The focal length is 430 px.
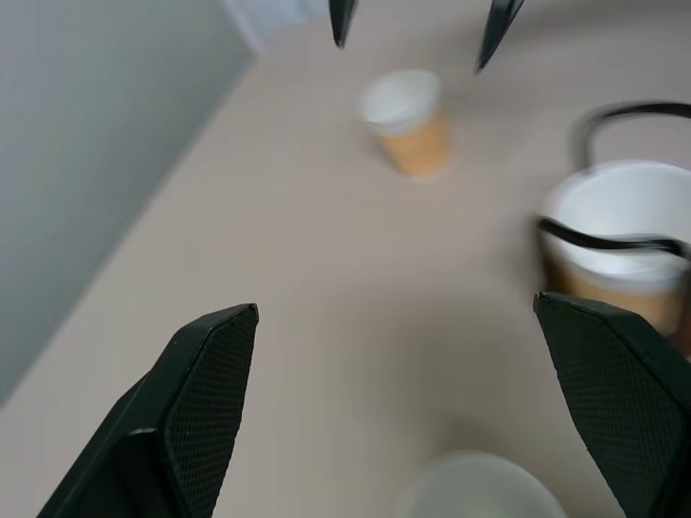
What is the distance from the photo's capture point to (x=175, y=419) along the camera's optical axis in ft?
0.20

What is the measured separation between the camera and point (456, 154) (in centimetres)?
42.0

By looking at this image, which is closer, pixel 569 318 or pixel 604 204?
pixel 569 318

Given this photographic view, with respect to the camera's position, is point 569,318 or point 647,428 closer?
point 647,428

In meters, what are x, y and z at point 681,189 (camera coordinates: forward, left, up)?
(0.197, -0.158, 0.034)

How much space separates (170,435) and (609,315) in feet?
0.25

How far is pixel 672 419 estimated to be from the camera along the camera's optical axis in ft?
0.20

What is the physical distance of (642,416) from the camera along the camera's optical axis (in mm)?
66

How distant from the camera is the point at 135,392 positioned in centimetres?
6.7

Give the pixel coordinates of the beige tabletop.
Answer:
(324, 280)

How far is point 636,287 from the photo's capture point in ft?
0.63

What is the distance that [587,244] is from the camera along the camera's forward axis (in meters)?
0.20

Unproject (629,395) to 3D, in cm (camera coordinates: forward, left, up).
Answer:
(6.9, -4.7, -2.2)

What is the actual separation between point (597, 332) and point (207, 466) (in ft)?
0.24

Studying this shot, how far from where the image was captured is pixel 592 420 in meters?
0.08

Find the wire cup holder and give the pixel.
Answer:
[610,242]

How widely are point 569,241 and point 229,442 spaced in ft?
0.62

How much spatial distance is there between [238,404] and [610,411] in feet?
0.23
